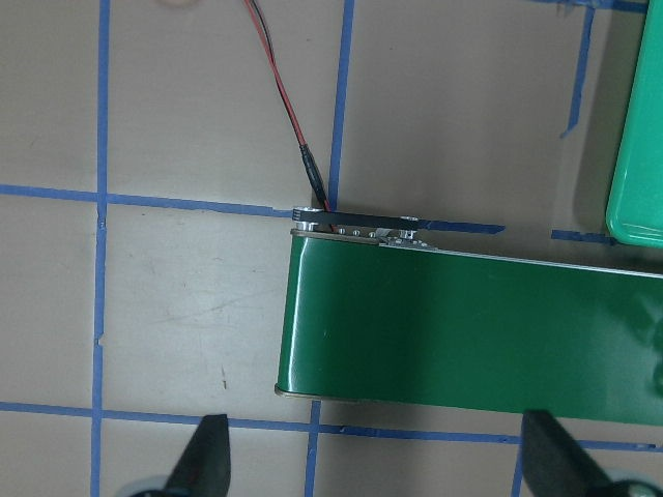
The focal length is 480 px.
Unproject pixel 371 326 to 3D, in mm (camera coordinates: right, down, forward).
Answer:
(34, 71, 447)

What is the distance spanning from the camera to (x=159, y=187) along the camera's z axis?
0.50m

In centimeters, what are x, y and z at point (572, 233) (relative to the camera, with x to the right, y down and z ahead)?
(25.6, -1.8, 51.7)

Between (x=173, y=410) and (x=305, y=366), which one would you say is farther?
(x=173, y=410)

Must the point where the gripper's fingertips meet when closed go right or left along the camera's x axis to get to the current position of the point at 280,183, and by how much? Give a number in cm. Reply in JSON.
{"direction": "left", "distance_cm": 6.9}

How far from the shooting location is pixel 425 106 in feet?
1.62

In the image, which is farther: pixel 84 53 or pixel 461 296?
pixel 84 53

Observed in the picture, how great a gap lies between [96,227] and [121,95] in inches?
5.41

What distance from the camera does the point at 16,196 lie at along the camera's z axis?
49.6 cm

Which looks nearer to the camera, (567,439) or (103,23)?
(567,439)

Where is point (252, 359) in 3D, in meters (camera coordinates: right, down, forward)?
(-0.090, 0.120, 0.527)

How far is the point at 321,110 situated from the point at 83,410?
1.368 feet

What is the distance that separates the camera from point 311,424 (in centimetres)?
53.8

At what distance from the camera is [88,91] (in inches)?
19.04

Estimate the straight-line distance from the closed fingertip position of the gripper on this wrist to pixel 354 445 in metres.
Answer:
0.42

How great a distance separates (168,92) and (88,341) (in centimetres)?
27.8

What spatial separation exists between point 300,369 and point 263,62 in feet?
1.00

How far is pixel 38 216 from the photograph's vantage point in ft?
1.64

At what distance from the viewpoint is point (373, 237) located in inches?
17.29

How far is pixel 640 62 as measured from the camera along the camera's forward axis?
48.0 centimetres

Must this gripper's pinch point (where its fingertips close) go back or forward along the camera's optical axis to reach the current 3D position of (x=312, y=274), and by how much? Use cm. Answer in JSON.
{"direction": "forward", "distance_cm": 28.0}

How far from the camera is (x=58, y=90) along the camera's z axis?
1.583 feet

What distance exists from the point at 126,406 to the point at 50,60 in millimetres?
370

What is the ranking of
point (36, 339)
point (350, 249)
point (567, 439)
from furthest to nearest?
1. point (36, 339)
2. point (350, 249)
3. point (567, 439)

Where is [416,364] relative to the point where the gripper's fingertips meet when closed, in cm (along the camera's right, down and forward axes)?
(6.5, 5.0, 29.2)

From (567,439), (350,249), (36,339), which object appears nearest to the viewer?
(567,439)

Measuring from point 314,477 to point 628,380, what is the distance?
0.34 m
